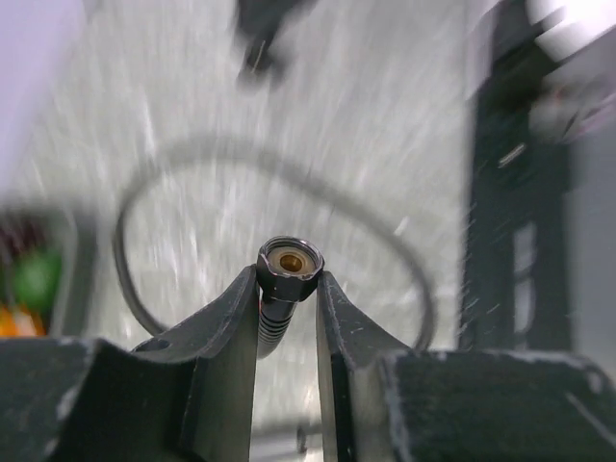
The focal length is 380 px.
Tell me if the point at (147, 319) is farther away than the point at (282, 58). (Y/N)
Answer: N
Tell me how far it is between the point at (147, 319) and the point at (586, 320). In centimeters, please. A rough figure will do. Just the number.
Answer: 53
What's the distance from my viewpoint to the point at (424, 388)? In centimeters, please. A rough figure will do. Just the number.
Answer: 3
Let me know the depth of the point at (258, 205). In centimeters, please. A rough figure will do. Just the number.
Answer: 52
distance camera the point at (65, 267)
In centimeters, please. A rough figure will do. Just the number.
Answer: 48
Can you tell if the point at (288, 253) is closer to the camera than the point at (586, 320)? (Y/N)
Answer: Y
